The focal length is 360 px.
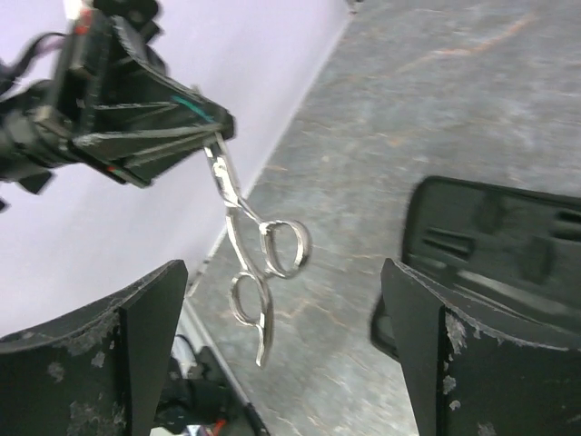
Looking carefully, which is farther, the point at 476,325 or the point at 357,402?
the point at 357,402

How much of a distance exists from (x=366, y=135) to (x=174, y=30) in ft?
1.229

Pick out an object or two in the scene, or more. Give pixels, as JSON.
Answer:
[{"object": "scissors", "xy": [259, 263]}]

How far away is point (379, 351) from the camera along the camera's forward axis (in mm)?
420

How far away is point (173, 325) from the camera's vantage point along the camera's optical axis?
0.133m

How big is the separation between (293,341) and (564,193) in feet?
1.218

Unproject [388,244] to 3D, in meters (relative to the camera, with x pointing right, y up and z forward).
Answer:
(0.130, -0.034, 0.461)

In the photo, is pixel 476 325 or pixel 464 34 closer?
pixel 476 325

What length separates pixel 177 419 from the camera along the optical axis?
0.467 metres

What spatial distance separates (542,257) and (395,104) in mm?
310

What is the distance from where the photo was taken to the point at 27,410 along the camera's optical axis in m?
0.060

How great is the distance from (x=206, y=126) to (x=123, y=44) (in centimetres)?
9.4

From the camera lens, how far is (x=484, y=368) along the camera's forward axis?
7.3cm

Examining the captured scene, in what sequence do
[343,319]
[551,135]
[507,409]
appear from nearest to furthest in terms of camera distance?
[507,409] → [551,135] → [343,319]

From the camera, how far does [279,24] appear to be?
0.699m

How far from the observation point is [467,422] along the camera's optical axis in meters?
0.081

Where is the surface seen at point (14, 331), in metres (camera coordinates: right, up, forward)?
(-0.514, -0.211, 0.660)

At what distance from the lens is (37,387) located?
61 millimetres
